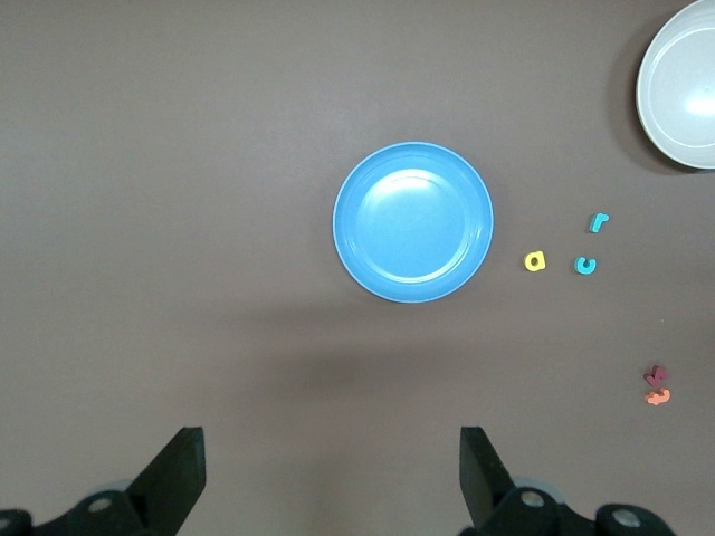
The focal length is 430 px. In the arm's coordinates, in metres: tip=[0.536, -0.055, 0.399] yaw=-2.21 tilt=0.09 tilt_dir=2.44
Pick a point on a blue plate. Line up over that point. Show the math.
Blue plate: at (411, 221)
Spot straight below the gripper: (354, 266)
Offset right in the picture ≈ 0.074 m
Offset up in the picture ≈ 0.053 m
Picture right, in the arm's axes = (cos(yaw), sin(yaw)) = (cos(-2.21), sin(-2.21)) = (-0.597, -0.803)
Picture up, in the arm's axes = (-sin(yaw), cos(yaw)) = (0.803, -0.597)
Move = offset right · picture right + offset up · picture up = 0.074 · (-0.597, -0.803) + 0.053 · (0.803, -0.597) = (-0.002, -0.091) m
Goal = tip + move = (0.536, -0.055) + (-0.002, -0.091) = (0.534, -0.146) m
Length of the move = √((-0.002)² + (-0.091)²) = 0.091 m
Lined up before moving (within 0.02 m)? 0.091 ≥ 0.02, so no
